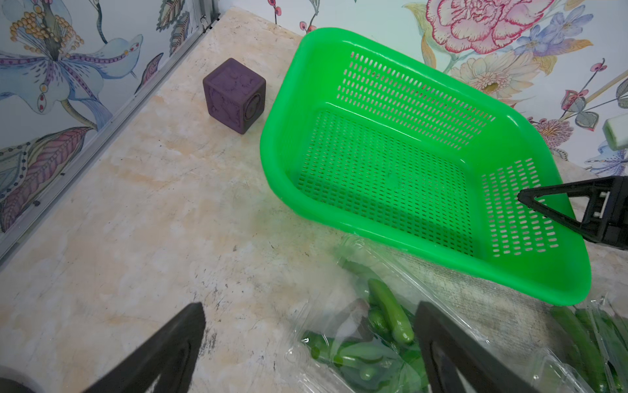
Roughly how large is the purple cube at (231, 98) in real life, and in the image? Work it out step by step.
Actual span ≈ 7.5 cm
Opposite edges: (217, 120), (250, 69)
Span in the image = √((250 − 217)² + (120 − 69)²) = 61 px
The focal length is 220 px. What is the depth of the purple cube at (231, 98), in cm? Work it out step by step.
Distance = focal length × actual span / span in the image = 220 × 7.5 / 61 = 27.0 cm
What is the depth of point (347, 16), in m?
0.39
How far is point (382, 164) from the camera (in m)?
0.35
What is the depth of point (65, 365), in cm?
17.6
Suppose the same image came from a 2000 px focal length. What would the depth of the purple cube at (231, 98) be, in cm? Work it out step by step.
Distance = focal length × actual span / span in the image = 2000 × 7.5 / 61 = 245.9 cm
